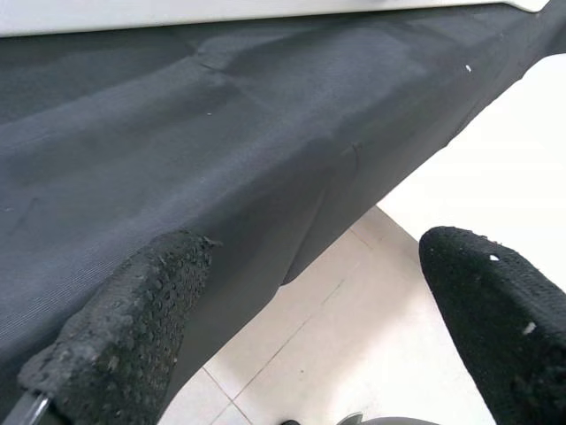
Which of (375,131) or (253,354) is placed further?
(253,354)

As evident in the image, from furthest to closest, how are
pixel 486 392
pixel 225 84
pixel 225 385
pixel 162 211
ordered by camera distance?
pixel 225 385, pixel 225 84, pixel 162 211, pixel 486 392

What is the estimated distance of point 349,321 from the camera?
2.782 feet

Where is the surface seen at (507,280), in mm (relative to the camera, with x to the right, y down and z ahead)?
(42, 13, 69)

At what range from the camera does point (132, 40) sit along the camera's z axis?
0.186 m

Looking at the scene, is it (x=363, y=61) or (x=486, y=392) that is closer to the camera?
(x=486, y=392)

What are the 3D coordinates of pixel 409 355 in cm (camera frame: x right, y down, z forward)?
(28.9, 33.8, 84.7)

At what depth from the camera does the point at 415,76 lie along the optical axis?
0.249m

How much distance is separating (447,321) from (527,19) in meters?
0.445

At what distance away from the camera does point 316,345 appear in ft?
2.632

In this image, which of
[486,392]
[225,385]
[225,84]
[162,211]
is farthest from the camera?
[225,385]

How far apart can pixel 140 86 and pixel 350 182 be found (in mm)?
129

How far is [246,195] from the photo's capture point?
6.24 inches

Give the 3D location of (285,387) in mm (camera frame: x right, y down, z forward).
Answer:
(-4, 364, 746)

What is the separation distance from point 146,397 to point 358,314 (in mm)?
847

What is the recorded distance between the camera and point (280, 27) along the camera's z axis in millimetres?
233

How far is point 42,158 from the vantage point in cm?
13.5

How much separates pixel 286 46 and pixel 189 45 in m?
0.060

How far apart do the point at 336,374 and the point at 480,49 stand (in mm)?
688

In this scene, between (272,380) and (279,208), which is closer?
(279,208)

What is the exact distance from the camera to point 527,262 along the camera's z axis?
74 millimetres

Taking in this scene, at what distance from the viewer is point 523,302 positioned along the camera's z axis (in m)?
0.064

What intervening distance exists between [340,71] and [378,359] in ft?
2.474
